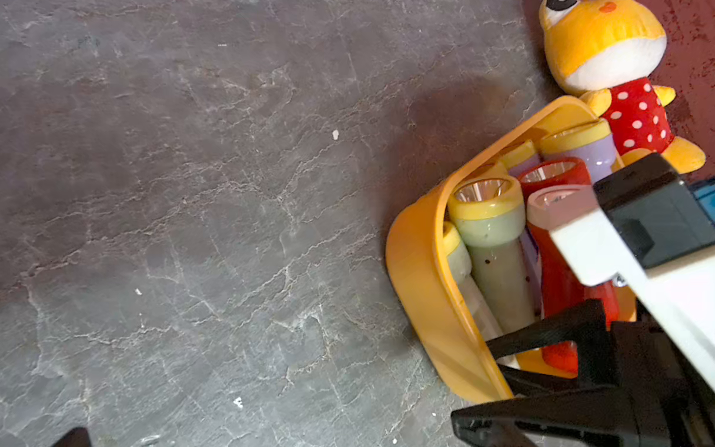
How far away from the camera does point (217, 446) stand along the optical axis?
8.05 inches

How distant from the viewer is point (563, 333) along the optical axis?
0.241 meters

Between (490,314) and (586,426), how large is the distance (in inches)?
4.57

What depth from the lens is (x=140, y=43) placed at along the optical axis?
0.728ft

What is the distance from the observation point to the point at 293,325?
0.803 feet

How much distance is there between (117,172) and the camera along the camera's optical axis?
0.200 meters

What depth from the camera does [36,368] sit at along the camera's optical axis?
163 mm

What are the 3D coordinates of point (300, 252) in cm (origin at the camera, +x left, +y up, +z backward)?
(3.9, -1.8, -25.8)

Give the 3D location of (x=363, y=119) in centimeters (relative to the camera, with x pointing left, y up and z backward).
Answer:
(-0.2, 7.6, -31.5)

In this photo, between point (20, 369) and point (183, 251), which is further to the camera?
point (183, 251)

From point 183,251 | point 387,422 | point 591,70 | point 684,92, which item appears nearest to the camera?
point 183,251

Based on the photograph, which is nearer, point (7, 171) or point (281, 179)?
point (7, 171)

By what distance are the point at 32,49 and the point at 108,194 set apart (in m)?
0.084

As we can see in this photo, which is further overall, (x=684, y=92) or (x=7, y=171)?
(x=684, y=92)

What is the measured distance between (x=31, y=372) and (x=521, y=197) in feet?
0.972

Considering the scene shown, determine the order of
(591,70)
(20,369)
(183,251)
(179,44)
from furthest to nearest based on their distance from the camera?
(591,70)
(179,44)
(183,251)
(20,369)

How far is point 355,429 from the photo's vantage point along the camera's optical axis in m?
0.256

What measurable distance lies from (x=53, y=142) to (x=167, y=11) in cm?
10.9

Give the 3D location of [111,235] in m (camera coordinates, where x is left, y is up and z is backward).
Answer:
(0.131, -0.006, -0.193)

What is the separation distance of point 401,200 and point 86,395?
23.9 cm

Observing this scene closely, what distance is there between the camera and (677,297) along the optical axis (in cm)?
17.7

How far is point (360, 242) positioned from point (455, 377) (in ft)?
0.342

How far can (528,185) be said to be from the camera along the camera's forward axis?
310 millimetres
